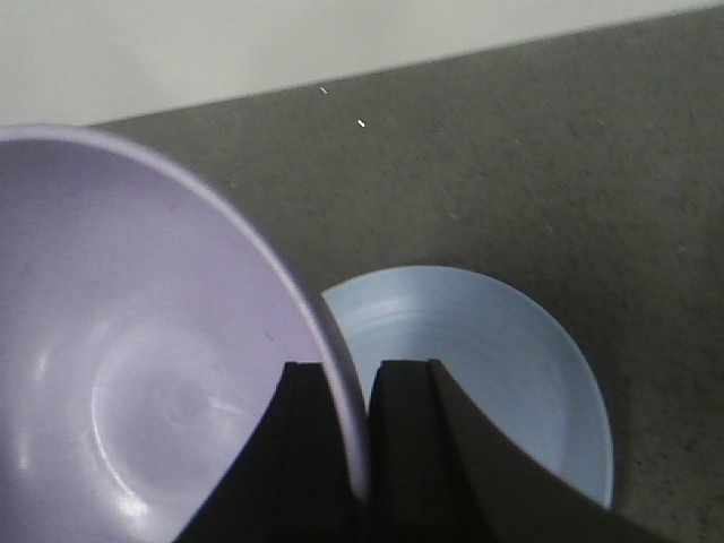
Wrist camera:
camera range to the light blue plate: 31 cm
